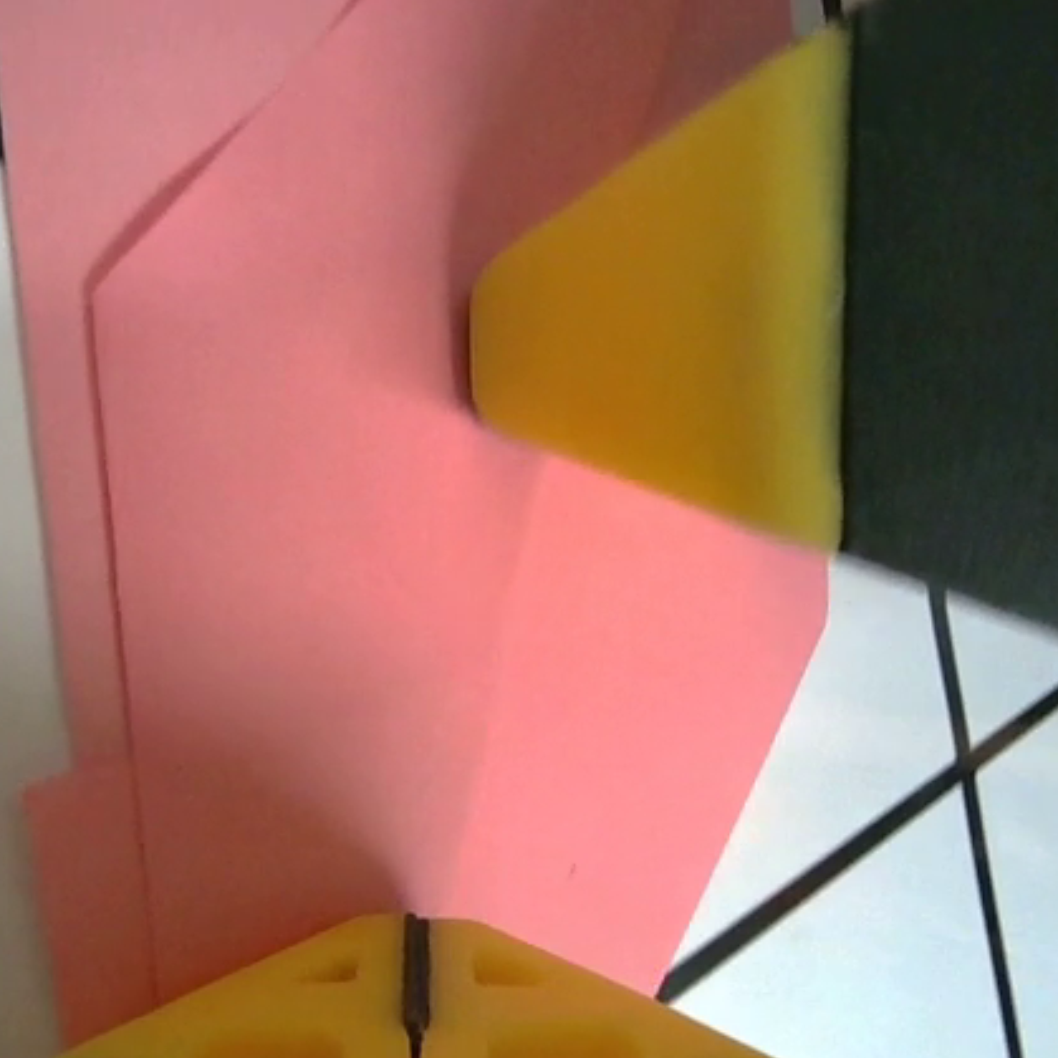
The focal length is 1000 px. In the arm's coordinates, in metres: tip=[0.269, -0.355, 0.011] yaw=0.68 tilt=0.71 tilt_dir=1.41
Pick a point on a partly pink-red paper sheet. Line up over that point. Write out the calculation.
Partly pink-red paper sheet: pixel (397, 662)
Spot straight below the gripper: (396, 958)
Offset right in the picture ≈ 0.000 m
Offset up in the picture ≈ 0.029 m
Picture right, in the arm's axes = (cos(yaw), sin(yaw)) = (cos(0.68), sin(0.68)) = (0.778, 0.629)
Picture up, in the arm's axes = (-sin(yaw), cos(yaw)) = (-0.629, 0.778)
Move = offset right × picture right + offset up × picture up = 0.000 × (0.778, 0.629) + 0.029 × (-0.629, 0.778) = (-0.018, 0.023) m
Target = tip + move = (0.269, -0.355) + (-0.018, 0.023) = (0.251, -0.332) m
Length of the move = √((-0.018)² + 0.023²) = 0.029 m
Lined up to begin with (within 0.02 m)? 0.029 ≥ 0.02, so no
